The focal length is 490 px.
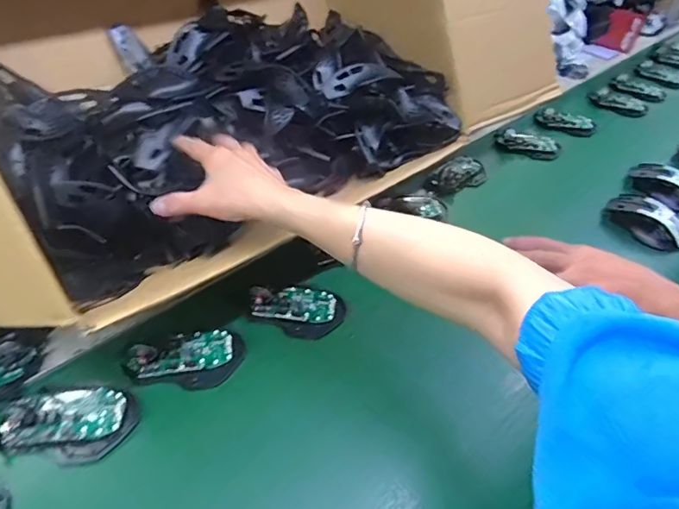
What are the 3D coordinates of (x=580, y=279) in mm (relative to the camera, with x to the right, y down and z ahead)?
(275, 28, 550)

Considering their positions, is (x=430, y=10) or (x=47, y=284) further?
(x=430, y=10)

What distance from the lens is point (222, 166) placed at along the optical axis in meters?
0.444

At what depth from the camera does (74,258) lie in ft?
1.549

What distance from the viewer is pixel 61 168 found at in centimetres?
49.1

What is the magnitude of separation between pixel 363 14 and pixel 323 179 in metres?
0.260

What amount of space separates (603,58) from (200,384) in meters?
1.273

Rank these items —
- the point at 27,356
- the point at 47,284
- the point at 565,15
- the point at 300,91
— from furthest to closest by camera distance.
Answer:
the point at 565,15 → the point at 300,91 → the point at 27,356 → the point at 47,284

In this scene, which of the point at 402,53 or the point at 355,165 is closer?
the point at 355,165

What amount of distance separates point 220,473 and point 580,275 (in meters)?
0.434

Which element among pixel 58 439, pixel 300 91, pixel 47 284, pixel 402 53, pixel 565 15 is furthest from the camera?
pixel 565 15

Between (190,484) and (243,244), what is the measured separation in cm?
21.8

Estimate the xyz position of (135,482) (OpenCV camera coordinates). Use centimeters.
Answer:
(-17.2, 19.2, 41.4)

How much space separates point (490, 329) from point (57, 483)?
37.5cm

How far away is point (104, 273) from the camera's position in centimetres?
47.6

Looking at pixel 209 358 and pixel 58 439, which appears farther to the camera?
pixel 209 358

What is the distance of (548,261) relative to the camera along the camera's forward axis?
1.857ft

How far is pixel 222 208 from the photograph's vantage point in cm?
43.4

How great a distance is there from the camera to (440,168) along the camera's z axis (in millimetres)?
756

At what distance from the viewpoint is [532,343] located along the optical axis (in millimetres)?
312

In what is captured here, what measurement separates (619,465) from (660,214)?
22.60 inches

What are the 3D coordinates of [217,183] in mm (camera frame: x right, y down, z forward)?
(-109, -64, 438)

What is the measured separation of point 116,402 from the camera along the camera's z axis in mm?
453
